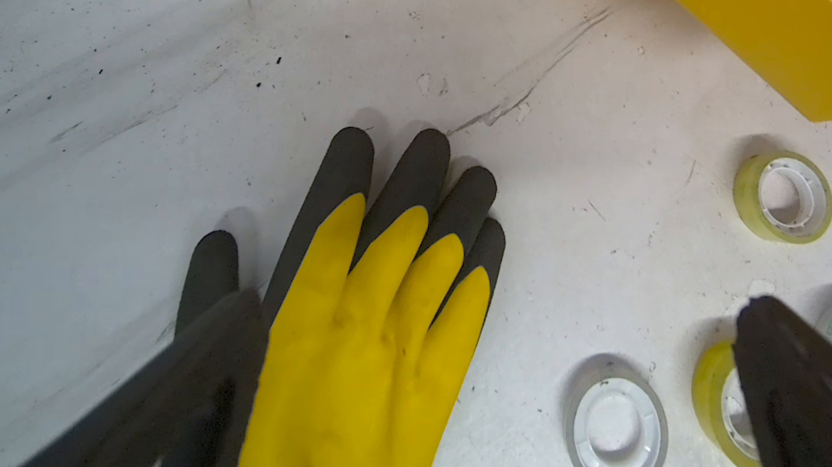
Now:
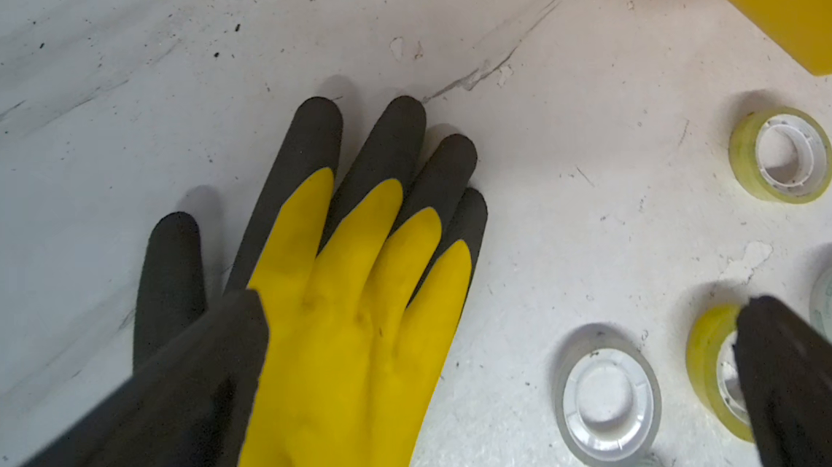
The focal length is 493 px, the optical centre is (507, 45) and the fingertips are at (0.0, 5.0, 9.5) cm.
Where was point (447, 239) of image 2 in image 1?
[468, 265]
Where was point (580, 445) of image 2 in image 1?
out of view
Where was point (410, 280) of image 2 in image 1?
[432, 303]
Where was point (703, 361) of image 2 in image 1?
[709, 394]
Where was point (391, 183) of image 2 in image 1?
[418, 210]
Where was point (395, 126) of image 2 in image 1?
[421, 156]
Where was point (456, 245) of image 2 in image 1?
[476, 271]
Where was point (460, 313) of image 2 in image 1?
[478, 338]
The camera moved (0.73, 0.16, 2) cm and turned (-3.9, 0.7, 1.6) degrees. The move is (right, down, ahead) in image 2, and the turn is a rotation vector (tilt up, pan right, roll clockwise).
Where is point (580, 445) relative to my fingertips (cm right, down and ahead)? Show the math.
In image 1: out of view, so can't triangulate
Depth ~ 20.7 cm
Right of the camera ~ 3.1 cm
Down from the camera ~ 15.8 cm
From the fingertips = (right, down, depth) - fingertips = (3.1, 15.8, 20.7) - (0.0, 5.0, 9.5) = (3.1, 10.8, 11.2) cm
Is that point where the fingertips would close? no
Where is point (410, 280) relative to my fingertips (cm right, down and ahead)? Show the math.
In image 1: (432, 303)
Lens distortion: small
Without the rotation = (432, 303) rotated by (3.9, -0.7, -1.6) degrees = (435, 264)
Parallax in x = 435 - 410 = 25 px
Pixels from centre = 435 - 507 = -72 px
Depth = (focal length * move right - pixels from centre * move ahead) / parallax = (493 * 0.73 - (-72) * 2) / 25 = (359.89 - (-144)) / 25 = 503.89 / 25 = 20.2 cm
Right of the camera ~ -4.0 cm
Down from the camera ~ 9.0 cm
From the fingertips = (right, down, depth) - fingertips = (-4.0, 9.0, 20.2) - (0.0, 5.0, 9.5) = (-4.0, 4.0, 10.7) cm
Is that point where the fingertips would close? no
